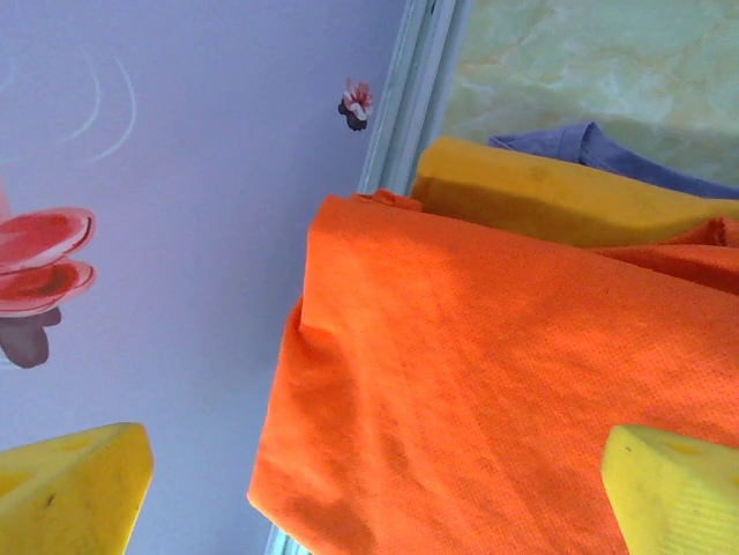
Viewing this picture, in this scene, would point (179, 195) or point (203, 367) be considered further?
point (203, 367)

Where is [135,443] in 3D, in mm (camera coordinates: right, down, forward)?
(-46, 33, 89)

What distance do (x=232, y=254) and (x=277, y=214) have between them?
0.145ft

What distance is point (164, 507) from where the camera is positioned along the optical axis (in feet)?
0.92

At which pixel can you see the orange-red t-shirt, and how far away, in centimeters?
(484, 382), 17.9 centimeters

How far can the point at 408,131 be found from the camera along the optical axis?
341 millimetres

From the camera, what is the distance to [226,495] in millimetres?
329

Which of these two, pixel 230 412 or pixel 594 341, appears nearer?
pixel 594 341

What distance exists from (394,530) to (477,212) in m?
0.15

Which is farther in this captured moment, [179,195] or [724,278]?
[179,195]

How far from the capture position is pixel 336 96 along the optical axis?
324 millimetres

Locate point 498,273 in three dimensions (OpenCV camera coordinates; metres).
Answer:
(0.051, -0.001, 0.181)

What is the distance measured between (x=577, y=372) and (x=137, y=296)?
0.20 m

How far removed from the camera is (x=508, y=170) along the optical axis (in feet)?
0.67

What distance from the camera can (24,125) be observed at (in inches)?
6.64

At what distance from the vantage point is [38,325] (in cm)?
19.0

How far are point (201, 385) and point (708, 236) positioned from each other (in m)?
0.27

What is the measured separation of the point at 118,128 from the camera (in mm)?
198
